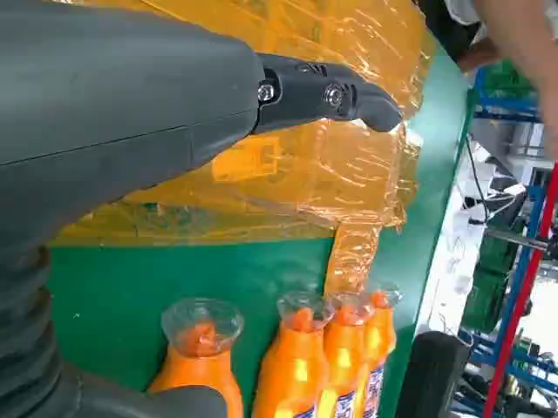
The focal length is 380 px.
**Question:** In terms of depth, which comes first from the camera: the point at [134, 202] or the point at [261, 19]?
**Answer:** Looks like the point at [134, 202].

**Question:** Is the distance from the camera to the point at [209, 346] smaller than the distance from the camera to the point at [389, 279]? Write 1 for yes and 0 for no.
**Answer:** 1

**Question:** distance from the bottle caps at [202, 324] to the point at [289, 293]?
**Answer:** About 0.153 metres apart.

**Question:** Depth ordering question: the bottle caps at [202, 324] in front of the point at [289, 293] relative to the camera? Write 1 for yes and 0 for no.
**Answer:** 1

